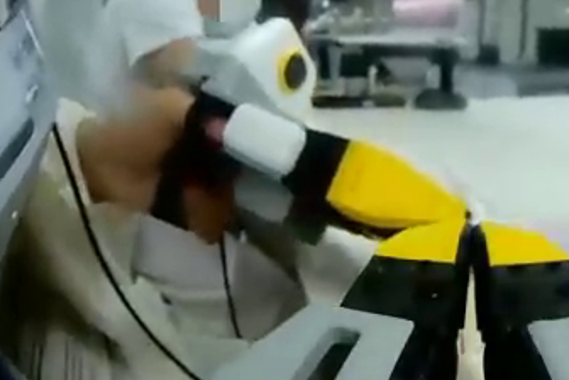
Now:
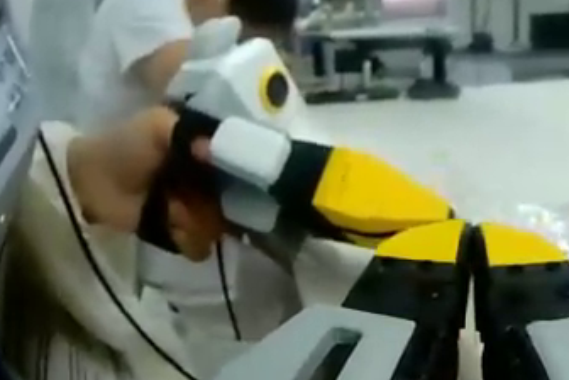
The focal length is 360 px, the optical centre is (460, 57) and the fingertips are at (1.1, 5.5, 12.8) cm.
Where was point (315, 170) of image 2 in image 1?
[331, 162]
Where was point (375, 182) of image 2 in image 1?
[388, 177]
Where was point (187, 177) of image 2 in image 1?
[198, 164]
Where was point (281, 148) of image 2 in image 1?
[297, 137]
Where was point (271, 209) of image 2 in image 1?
[284, 199]
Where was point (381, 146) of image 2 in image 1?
[394, 145]
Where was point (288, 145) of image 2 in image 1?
[304, 134]
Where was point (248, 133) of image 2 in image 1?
[262, 120]
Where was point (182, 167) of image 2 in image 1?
[194, 150]
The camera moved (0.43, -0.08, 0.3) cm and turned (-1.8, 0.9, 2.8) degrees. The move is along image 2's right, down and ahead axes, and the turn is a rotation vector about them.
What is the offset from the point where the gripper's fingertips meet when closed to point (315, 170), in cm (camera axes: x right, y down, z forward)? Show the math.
Same point in image 1: (331, 162)
Lens distortion: too large to triangulate
Depth ~ 13.5 cm
Right of the camera ~ -6.0 cm
Down from the camera ~ 4.7 cm
Offset = (right, down, depth) - fingertips = (-6.0, 4.7, 13.5) - (1.1, 5.5, 12.8) = (-7.1, -0.8, 0.7) cm
Between the fingers? no
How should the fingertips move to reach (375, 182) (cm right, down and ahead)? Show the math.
Same point in image 1: (388, 177)
Lens distortion: too large to triangulate
Depth ~ 13.4 cm
Right of the camera ~ -3.4 cm
Down from the camera ~ 4.9 cm
Offset = (right, down, depth) - fingertips = (-3.4, 4.9, 13.4) - (1.1, 5.5, 12.8) = (-4.5, -0.6, 0.6) cm
Between the fingers? maybe
